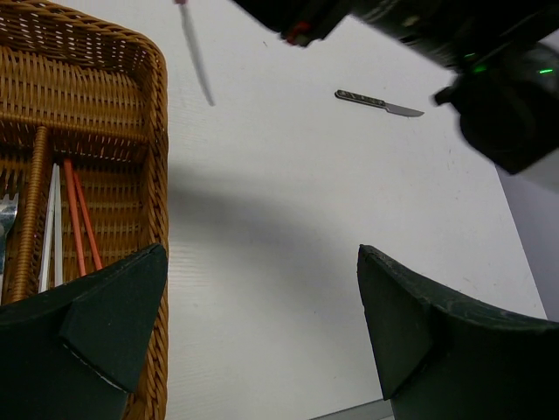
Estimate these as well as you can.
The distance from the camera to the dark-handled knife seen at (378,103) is 63.0 centimetres.
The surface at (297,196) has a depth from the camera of 47.4 centimetres.
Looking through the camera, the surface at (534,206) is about 75.5 centimetres away.
